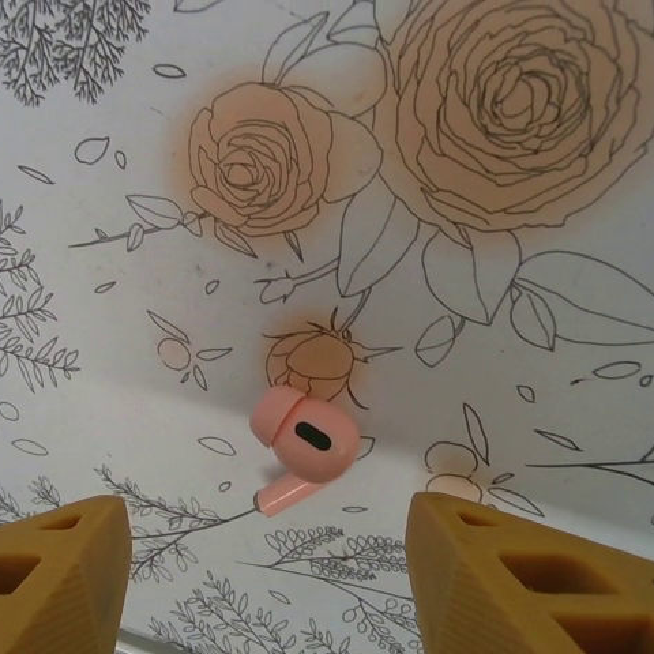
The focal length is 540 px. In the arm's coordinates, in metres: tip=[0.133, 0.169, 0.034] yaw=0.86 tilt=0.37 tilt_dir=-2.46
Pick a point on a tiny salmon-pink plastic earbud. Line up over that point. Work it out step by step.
Tiny salmon-pink plastic earbud: pixel (314, 439)
Going straight down, the gripper lands at: (297, 467)
Offset right in the picture ≈ 0.003 m
Offset up in the picture ≈ 0.007 m
Picture right, in the arm's axes = (cos(yaw), sin(yaw)) = (cos(0.86), sin(0.86)) = (0.652, 0.758)
Picture up, in the arm's axes = (-sin(yaw), cos(yaw)) = (-0.758, 0.652)
Move = offset right · picture right + offset up · picture up = 0.003 · (0.652, 0.758) + 0.007 · (-0.758, 0.652) = (-0.003, 0.007) m
Goal = tip + move = (0.133, 0.169) + (-0.003, 0.007) = (0.130, 0.176) m
Length of the move = √((-0.003)² + 0.007²) = 0.008 m
Lined up before the move (within 0.02 m)? 0.008 < 0.02, so yes
